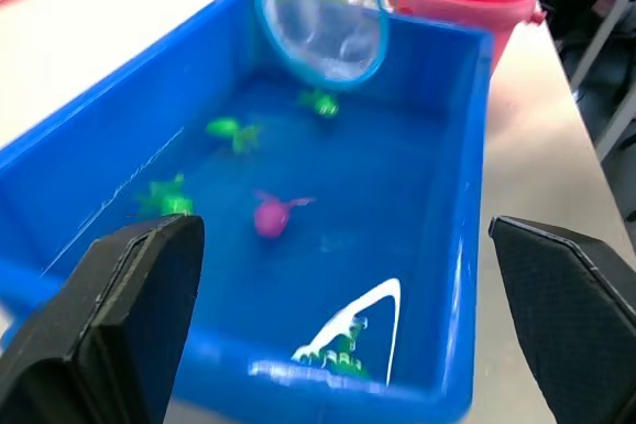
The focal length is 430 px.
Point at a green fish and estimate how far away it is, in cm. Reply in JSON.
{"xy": [226, 128], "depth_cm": 29.1}
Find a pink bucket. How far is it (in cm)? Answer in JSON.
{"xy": [477, 4], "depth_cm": 29.5}
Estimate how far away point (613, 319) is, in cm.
6.2
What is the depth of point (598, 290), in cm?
6.5
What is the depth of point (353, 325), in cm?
20.4
